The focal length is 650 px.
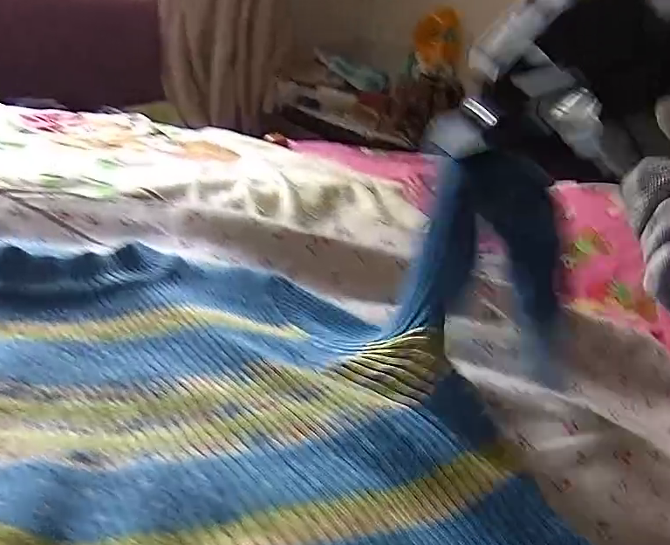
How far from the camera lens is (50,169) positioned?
60.8 cm

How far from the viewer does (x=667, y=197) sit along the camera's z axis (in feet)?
0.67

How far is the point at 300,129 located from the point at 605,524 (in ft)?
5.17

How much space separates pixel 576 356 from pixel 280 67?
5.632 ft

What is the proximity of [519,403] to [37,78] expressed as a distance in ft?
6.27

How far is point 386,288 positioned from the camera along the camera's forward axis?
528 mm

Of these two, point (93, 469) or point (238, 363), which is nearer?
point (93, 469)

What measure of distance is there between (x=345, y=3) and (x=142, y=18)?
0.68 m

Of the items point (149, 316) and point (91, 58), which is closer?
point (149, 316)

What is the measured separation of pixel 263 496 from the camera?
24.0 centimetres

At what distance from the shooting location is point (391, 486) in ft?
0.89

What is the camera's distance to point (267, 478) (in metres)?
0.25

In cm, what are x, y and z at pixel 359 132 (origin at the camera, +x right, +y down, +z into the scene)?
(6.7, -35.3, 161.1)

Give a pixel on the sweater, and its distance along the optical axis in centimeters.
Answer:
(155, 451), 24.9 centimeters

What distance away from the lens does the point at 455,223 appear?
0.33 metres

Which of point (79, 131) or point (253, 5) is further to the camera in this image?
point (253, 5)

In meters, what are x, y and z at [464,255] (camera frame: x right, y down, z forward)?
(0.067, -0.010, 0.335)

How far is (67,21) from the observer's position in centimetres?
184.6
